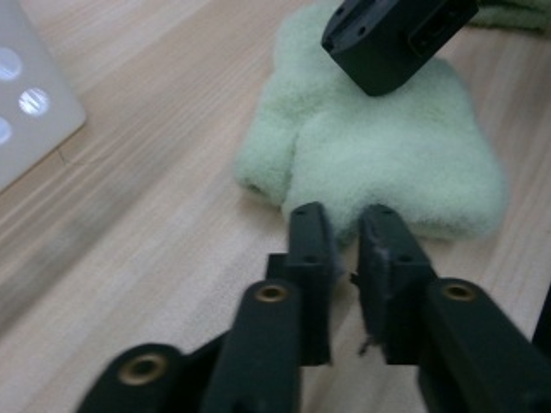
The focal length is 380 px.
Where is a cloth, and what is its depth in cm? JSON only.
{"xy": [345, 150], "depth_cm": 10.1}
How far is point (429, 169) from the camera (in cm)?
9.9
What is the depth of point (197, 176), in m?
0.137
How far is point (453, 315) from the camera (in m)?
0.061
